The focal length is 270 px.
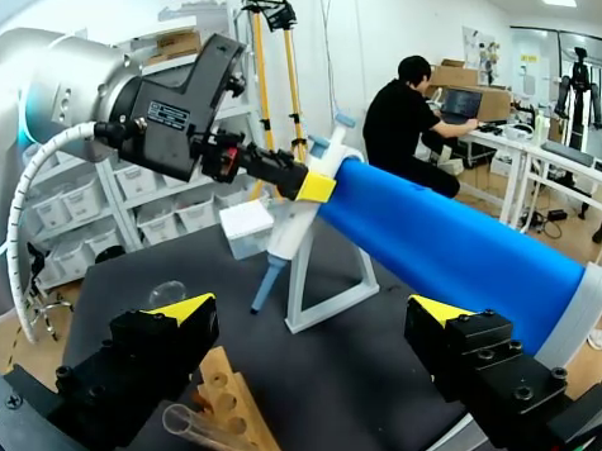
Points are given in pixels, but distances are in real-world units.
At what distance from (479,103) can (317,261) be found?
1.804 meters

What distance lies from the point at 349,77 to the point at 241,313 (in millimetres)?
2580

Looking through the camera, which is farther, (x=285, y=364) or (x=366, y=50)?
(x=366, y=50)

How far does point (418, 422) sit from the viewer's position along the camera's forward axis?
9.22 inches

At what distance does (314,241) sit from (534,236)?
1.993 m

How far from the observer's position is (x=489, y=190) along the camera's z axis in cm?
217.1

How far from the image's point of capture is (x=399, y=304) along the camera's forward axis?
1.327ft

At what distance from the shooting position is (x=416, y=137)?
4.625 ft

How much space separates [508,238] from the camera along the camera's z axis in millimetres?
111

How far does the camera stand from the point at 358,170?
22.2 cm

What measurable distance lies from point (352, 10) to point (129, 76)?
9.359ft

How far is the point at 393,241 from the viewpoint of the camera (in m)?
0.190

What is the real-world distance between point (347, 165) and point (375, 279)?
295 mm

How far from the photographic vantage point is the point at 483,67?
3026mm

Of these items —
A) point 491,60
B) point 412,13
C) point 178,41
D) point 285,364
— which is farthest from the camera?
point 491,60

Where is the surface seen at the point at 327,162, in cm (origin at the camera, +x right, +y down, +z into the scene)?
(2.3, -5.5, 22.8)

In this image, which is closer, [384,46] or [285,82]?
[285,82]

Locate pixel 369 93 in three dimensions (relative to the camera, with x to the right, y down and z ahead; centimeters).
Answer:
(72.1, -139.9, 252.5)

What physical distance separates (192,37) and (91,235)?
1666 millimetres

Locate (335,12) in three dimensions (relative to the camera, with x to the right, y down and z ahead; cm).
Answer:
(31.0, -206.2, 197.3)

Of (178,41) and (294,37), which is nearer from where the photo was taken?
(178,41)

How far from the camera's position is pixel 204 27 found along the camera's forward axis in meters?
1.631

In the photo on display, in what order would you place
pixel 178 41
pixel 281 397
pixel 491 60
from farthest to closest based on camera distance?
pixel 491 60, pixel 178 41, pixel 281 397
